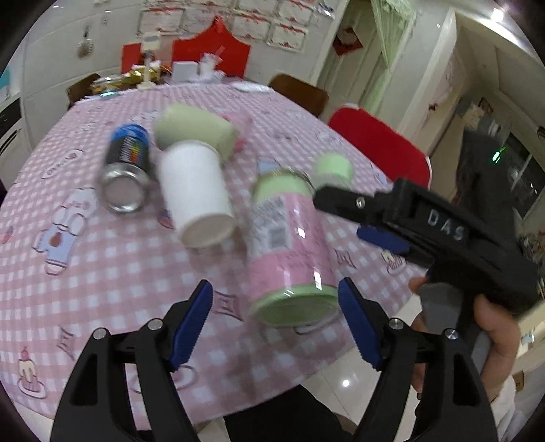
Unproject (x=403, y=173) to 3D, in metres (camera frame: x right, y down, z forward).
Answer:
(0.428, -0.178, 0.584)

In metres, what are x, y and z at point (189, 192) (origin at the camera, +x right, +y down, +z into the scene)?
(-0.073, -0.029, 0.168)

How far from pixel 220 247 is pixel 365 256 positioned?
178 millimetres

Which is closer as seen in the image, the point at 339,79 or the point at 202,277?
the point at 202,277

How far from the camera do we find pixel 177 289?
16.3 centimetres

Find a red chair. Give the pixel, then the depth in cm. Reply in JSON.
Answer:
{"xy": [378, 143], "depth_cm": 64.7}

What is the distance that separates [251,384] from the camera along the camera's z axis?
0.127m

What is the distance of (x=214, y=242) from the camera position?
20.3 cm

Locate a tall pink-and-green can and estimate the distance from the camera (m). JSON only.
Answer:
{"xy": [288, 252], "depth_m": 0.141}

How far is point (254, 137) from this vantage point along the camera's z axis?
0.396m

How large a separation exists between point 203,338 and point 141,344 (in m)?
0.094

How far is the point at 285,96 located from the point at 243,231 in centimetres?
94.7

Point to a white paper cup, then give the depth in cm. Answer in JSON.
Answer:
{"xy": [196, 192], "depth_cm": 17.0}

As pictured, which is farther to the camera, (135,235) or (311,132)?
(311,132)

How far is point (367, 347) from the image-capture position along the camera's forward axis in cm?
7.2

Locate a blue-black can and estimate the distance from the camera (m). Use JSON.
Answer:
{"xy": [127, 167], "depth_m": 0.160}

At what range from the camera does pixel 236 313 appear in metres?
0.165

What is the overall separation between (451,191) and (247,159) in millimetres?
3660

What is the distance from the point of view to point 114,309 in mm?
130

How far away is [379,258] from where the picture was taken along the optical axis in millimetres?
257

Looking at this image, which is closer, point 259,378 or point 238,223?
point 259,378
